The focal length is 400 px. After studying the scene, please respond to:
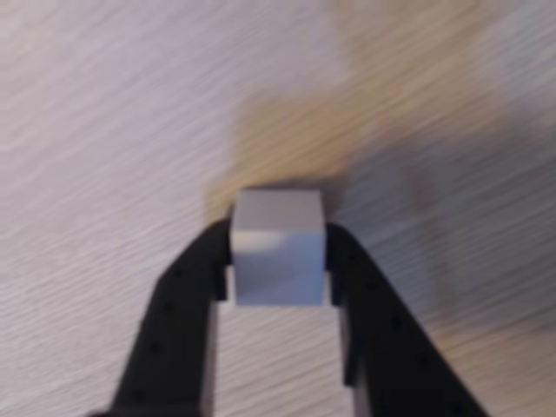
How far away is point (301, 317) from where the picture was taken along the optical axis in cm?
15.0

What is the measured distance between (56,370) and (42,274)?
5.4 cm

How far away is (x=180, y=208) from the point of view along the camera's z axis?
13.8 cm

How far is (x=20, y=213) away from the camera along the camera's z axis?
5.56 inches

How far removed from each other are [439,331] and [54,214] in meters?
0.16

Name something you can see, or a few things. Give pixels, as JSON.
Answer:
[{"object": "white block", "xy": [279, 247]}]

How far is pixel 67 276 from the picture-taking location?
0.478ft

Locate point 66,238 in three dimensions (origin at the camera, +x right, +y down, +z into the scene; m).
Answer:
(-0.082, 0.017, 0.143)

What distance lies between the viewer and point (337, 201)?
0.14 m

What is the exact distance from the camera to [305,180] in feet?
0.44

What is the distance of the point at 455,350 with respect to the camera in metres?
0.15

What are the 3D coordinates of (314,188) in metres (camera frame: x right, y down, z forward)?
(0.015, -0.003, 0.135)

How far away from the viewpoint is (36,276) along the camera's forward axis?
0.15m
